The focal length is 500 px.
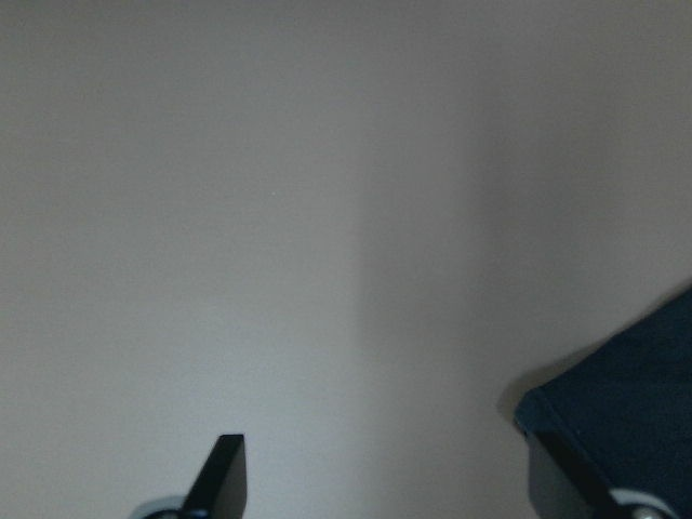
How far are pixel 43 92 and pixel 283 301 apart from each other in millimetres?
176

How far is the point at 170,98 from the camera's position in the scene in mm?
279

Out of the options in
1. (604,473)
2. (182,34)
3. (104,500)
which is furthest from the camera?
(604,473)

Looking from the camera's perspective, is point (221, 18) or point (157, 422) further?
point (221, 18)

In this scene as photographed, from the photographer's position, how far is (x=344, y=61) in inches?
12.11

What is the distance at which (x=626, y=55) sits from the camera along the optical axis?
343mm

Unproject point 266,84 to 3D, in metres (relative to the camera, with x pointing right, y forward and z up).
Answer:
(-0.046, 0.291, 0.103)

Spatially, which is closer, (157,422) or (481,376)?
(157,422)

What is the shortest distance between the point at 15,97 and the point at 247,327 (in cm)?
18.0

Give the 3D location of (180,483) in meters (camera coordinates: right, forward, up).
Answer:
(-0.087, 0.264, -0.116)

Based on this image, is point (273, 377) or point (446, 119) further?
point (446, 119)

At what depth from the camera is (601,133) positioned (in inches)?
13.24

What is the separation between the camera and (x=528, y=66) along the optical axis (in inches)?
13.34

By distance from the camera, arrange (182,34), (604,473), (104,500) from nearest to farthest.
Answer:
(104,500)
(182,34)
(604,473)

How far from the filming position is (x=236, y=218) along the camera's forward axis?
0.922 ft

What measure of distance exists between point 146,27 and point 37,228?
12.7 cm

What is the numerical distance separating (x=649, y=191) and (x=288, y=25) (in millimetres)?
256

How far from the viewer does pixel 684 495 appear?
0.31 m

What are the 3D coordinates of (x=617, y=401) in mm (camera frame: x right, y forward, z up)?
(172, 319, -89)

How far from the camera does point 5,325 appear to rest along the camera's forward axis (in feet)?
0.88

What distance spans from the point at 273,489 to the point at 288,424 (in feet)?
0.12

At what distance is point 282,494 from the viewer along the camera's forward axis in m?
0.28

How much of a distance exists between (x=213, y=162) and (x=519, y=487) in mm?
261
